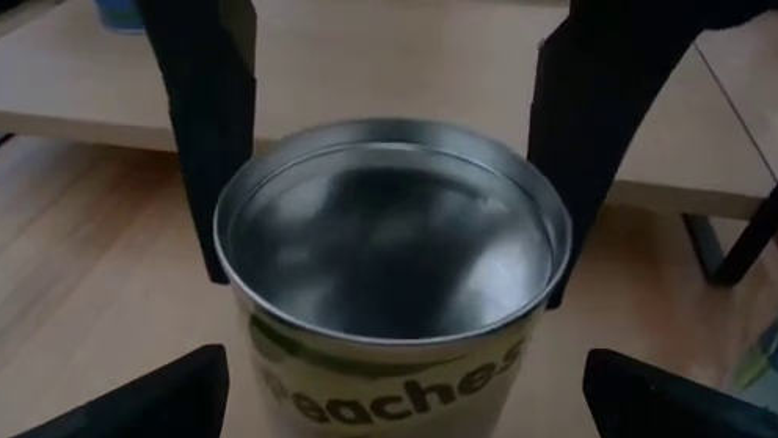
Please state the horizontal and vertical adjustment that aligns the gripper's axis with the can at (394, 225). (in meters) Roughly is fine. 0.01 metres to the left, then 0.03 metres up
